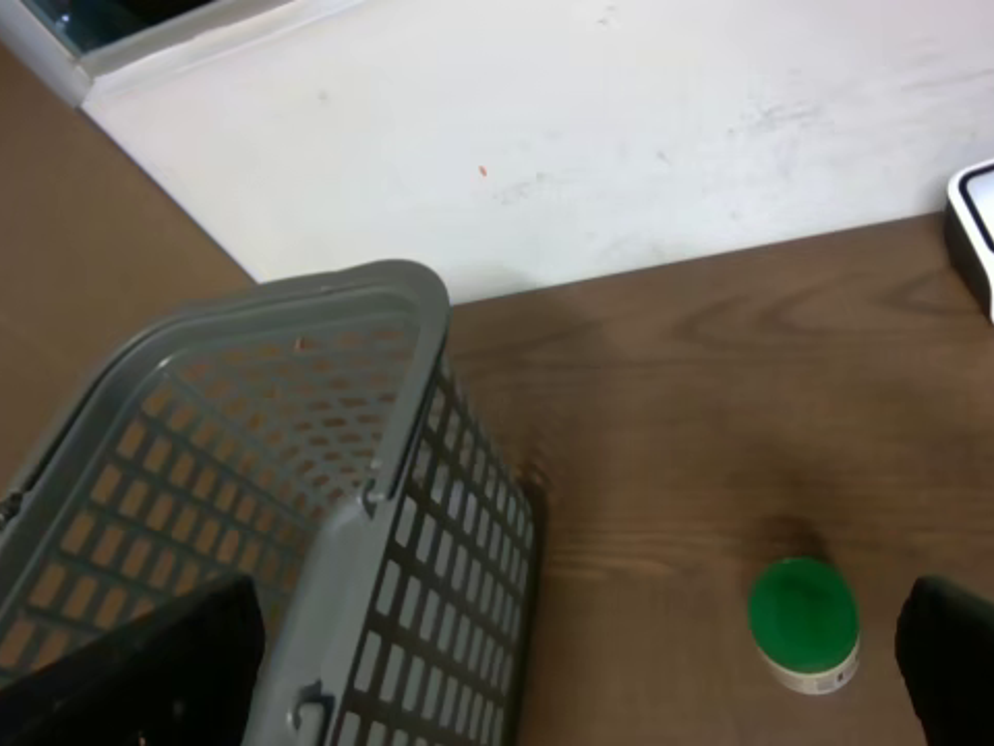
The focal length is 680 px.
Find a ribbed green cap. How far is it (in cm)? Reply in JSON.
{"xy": [802, 601], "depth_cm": 41.4}
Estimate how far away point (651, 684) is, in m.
0.494
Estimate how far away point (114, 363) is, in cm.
47.8
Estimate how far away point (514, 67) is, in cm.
58.6
